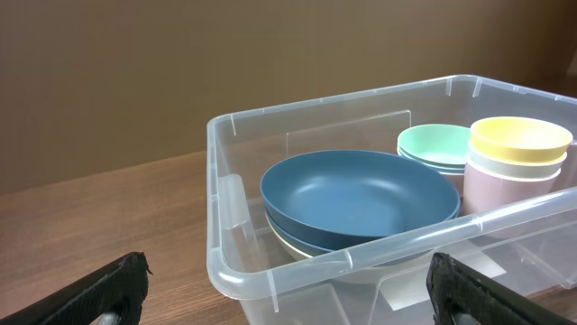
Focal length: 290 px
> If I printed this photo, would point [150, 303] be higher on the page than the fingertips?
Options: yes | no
no
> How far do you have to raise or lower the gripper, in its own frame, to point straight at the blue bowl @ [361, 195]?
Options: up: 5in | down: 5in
down: 5in
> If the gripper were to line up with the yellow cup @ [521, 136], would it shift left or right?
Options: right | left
right
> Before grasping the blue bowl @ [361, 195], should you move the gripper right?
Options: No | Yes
Yes
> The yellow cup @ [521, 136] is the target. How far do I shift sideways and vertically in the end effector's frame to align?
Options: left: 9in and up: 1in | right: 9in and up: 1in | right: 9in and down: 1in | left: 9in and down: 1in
right: 9in and down: 1in
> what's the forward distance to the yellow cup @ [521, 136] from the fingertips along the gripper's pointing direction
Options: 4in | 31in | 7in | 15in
7in
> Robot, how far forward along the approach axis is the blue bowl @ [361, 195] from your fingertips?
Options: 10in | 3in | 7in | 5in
10in
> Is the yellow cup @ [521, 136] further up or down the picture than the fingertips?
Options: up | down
up
